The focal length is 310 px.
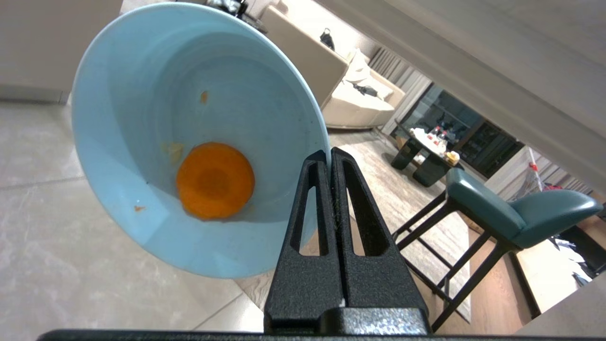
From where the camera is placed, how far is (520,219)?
1173mm

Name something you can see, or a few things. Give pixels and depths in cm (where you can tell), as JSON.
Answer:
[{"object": "dish", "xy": [189, 119]}, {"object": "teal stool", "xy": [497, 213], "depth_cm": 114.1}]

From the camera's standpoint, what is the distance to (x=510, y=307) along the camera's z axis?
215.2cm

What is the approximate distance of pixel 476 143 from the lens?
4.64 metres

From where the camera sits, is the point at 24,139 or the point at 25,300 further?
the point at 24,139

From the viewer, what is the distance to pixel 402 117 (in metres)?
4.42

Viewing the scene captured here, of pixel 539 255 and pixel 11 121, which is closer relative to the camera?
pixel 11 121

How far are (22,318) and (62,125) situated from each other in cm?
78.6

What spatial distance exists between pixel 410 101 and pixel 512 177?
5.424 ft

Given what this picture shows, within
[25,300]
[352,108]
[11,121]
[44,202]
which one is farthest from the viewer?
[352,108]

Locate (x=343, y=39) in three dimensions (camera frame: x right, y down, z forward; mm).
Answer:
(425, -1461, 3402)

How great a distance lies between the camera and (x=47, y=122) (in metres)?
1.12

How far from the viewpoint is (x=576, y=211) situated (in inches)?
43.25

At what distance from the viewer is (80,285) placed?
75.3 cm

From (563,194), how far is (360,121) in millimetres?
2131

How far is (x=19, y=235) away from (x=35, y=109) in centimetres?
62.0

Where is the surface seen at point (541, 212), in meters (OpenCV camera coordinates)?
(0.926, 0.164, 1.190)

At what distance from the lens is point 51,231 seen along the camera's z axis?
2.674ft
